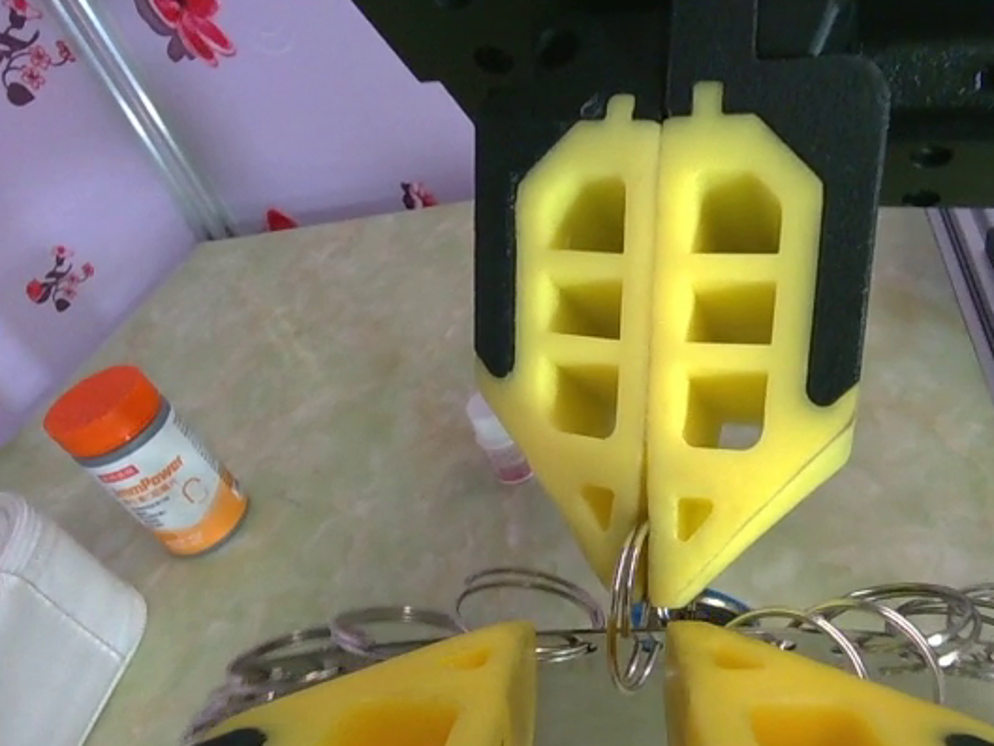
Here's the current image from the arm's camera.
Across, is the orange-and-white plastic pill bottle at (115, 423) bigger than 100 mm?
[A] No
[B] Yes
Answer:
[A] No
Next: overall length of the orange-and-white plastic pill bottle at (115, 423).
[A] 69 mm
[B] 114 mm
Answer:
[B] 114 mm
